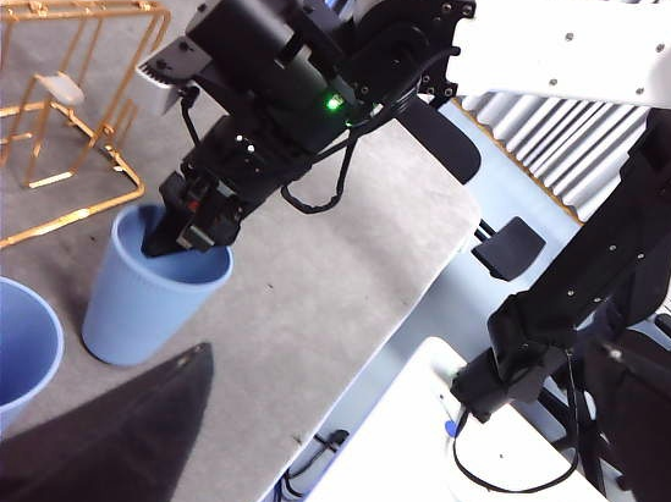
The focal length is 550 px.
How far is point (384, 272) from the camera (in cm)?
69.6
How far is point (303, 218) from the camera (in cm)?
67.1
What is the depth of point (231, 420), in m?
0.451
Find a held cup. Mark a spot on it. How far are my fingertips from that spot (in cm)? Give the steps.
Where the fingertips would meet: pixel (399, 358), depth: about 13.3 cm
Held cup: pixel (141, 305), depth: about 36.8 cm
Ahead = object depth - fingertip depth = 36.8 - 13.3 = 23.5 cm
Right of the fingertips: about -17.1 cm
Down from the fingertips: about 1.3 cm
Straight-line distance = sqrt(ahead^2 + right^2 + down^2) = sqrt(23.5^2 + (-17.1)^2 + 1.3^2) = 29.1 cm
